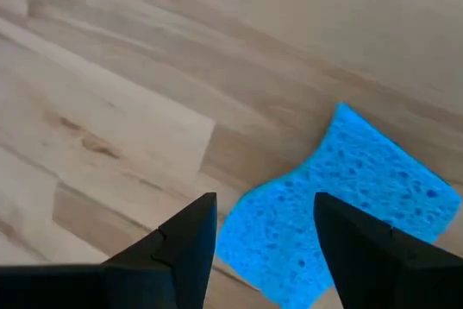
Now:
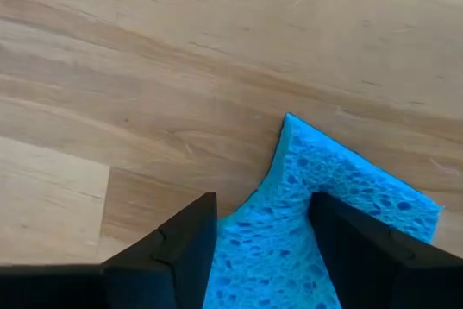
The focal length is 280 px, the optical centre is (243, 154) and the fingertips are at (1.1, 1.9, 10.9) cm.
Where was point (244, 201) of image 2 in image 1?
[299, 164]
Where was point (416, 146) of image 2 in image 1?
out of view
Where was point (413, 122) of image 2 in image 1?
out of view
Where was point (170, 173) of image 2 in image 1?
[257, 135]
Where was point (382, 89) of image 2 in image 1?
[444, 95]
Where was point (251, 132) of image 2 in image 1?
[324, 113]
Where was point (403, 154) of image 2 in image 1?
[454, 152]
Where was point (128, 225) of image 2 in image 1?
[219, 166]
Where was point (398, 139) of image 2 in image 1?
[452, 139]
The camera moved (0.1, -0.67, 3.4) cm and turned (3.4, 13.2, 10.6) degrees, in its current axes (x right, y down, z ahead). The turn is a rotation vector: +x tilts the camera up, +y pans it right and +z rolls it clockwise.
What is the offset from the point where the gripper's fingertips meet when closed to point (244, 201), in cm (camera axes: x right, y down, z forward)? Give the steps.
In image 1: (299, 164)
Lens distortion: small
Without the rotation = (299, 164) rotated by (-3.4, -13.2, -10.6) degrees = (237, 176)
Parallax in y = 176 - 201 = -25 px
Pixels from centre = 176 - 154 = 22 px
Depth = (focal length × move down - pixels from centre × move ahead) / parallax = (280 × (-0.67) - 22 × 3.4) / (-25) = (-187.6 - 74.8) / (-25) = -262.4 / (-25) = 10.5 cm
Right of the camera = (x - centre x) × depth / focal length = (244 - 243) × 10.5 / 280 = 0.0 cm
Down from the camera = (y - centre y) × depth / focal length = (201 - 154) × 10.5 / 280 = 1.8 cm
Offset = (right, down, depth) - fingertips = (0.0, 1.8, 10.5) - (1.1, 1.9, 10.9) = (-1.1, -0.1, -0.4) cm
Between the fingers? yes
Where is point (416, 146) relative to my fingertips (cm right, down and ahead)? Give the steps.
In image 1: out of view, so can't triangulate
Estimated depth ≈ 10.1 cm
Right of the camera = (x - centre x) × depth / focal length = (416 - 243) × 10.1 / 280 = 6.2 cm
Down from the camera = (y - centre y) × depth / focal length = (146 - 154) × 10.1 / 280 = -0.3 cm
Offset = (right, down, depth) - fingertips = (6.2, -0.3, 10.1) - (1.1, 1.9, 10.9) = (5.1, -2.2, -0.8) cm
Between the fingers? no
